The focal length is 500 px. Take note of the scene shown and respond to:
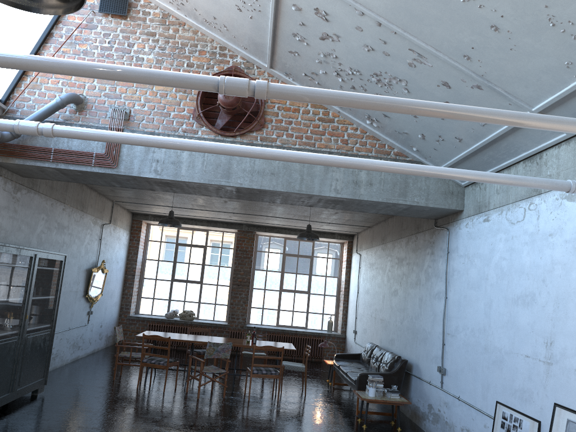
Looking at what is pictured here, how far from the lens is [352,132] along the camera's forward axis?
295 inches

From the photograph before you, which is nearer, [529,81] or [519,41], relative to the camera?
[519,41]

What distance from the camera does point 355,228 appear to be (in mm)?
13940

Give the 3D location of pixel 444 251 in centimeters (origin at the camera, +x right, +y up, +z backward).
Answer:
(249, -57, -792)

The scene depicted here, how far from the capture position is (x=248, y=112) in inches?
284

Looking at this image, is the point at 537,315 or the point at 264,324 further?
the point at 264,324

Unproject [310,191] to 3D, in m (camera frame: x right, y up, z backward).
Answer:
(0.32, 0.35, -7.21)

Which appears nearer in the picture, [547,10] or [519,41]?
[547,10]

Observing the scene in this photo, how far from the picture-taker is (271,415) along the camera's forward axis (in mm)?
8092

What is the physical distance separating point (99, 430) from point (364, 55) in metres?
5.75

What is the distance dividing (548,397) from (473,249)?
240cm

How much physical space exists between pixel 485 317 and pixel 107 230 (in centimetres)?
968

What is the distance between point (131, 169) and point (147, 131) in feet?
1.91

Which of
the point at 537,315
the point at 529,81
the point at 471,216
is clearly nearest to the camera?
the point at 529,81

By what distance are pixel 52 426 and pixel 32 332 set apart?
5.60 feet

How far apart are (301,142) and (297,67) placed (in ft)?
3.62

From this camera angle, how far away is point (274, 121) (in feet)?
24.4

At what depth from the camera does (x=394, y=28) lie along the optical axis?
16.0ft

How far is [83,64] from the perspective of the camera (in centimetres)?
264

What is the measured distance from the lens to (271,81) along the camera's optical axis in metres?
7.51

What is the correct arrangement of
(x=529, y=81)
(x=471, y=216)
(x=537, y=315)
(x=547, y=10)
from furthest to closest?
(x=471, y=216) → (x=537, y=315) → (x=529, y=81) → (x=547, y=10)

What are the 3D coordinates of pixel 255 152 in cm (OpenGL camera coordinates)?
(-26, 50, -395)

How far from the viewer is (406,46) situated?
5081 millimetres
